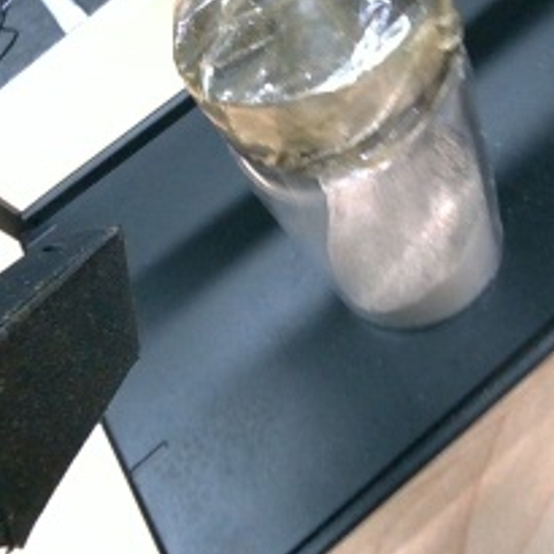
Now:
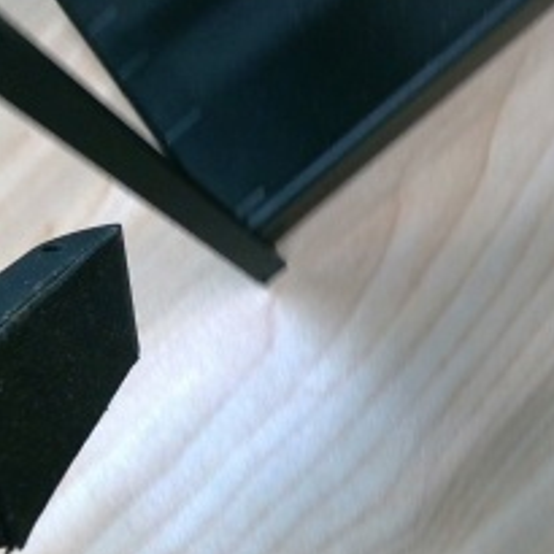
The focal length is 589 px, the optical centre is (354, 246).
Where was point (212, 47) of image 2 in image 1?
[182, 355]
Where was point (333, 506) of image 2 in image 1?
out of view
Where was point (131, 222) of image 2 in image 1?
[91, 550]
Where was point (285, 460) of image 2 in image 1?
out of view
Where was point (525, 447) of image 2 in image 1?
out of view
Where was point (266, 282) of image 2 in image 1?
out of view
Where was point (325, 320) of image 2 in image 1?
out of view
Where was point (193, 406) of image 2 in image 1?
out of view
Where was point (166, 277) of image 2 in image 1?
out of view
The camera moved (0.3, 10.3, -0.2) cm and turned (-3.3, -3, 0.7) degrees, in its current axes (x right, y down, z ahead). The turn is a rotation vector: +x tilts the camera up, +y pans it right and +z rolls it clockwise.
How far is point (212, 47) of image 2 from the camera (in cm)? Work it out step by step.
In image 1: (182, 355)
Lens distortion: small
With the camera's turn undone = (182, 355) rotated by (3.3, 3, -0.7) degrees = (217, 321)
Shift in y = 321 − 47 = 274 px
Pixels from centre = 321 − 246 = 75 px
Depth = (focal length × move down − pixels from centre × move ahead) ÷ shift = (589 × 10.3 − 75 × (-0.2)) ÷ 274 = (6066.7 − (-15)) ÷ 274 = 6081.7 ÷ 274 = 22.2 cm
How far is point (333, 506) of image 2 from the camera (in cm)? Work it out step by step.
In image 1: out of view, so can't triangulate
Depth ≈ 14.8 cm
